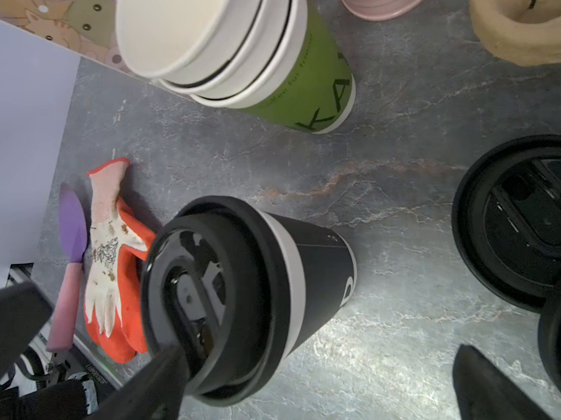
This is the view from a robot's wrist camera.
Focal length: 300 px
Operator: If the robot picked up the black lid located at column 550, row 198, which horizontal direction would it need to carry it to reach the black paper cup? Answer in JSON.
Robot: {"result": "left"}
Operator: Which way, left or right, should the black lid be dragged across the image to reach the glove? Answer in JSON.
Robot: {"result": "left"}
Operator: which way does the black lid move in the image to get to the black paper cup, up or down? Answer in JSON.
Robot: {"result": "down"}
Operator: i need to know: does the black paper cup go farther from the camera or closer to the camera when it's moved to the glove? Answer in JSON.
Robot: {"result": "farther"}
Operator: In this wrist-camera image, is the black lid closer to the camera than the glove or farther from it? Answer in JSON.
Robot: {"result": "closer"}
